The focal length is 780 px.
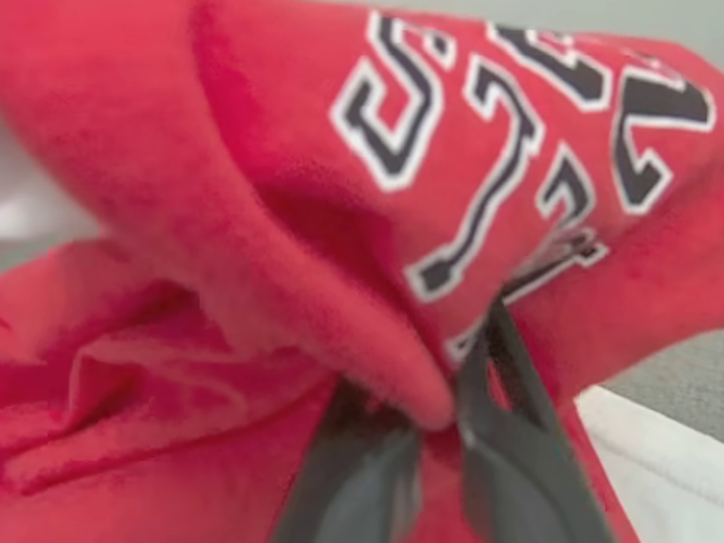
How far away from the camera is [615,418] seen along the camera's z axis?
23.4 cm

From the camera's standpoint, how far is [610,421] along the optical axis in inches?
9.15

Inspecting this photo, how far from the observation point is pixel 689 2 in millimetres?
544

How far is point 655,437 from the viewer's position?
0.744 ft
